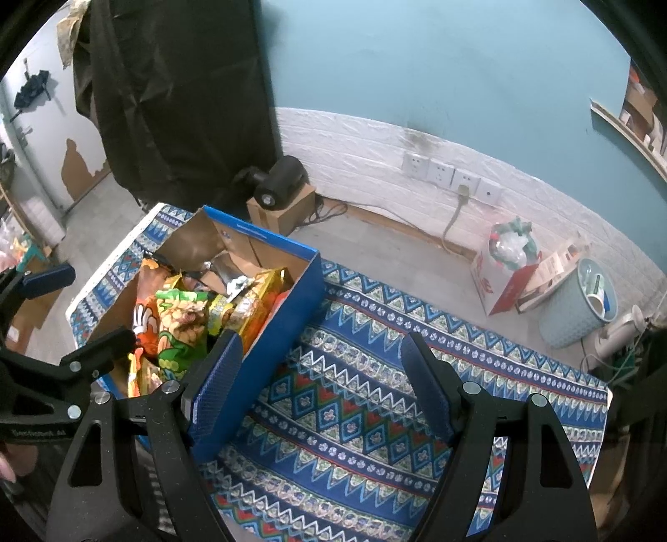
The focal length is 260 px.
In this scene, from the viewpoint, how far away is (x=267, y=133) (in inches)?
33.99

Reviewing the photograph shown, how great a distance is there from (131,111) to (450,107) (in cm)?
85.4

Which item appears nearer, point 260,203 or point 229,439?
point 229,439

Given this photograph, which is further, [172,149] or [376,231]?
[376,231]

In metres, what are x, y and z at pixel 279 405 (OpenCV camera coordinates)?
(-0.055, 0.173, 0.293)

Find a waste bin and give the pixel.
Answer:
[577,302]

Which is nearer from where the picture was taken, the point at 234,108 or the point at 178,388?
the point at 178,388

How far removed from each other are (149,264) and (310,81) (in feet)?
2.48

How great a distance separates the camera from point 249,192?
0.95m

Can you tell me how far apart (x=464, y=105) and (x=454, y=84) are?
0.214ft

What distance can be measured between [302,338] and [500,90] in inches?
29.34

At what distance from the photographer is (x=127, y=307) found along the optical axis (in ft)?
1.00

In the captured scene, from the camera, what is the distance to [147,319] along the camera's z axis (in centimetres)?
27.1

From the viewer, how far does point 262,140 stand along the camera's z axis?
0.87 meters

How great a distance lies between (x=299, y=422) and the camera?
0.926ft

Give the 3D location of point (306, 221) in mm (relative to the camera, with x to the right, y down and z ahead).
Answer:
(-69, -200, 1041)

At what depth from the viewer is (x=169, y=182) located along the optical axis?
636 mm

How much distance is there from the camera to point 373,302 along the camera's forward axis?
14.79 inches
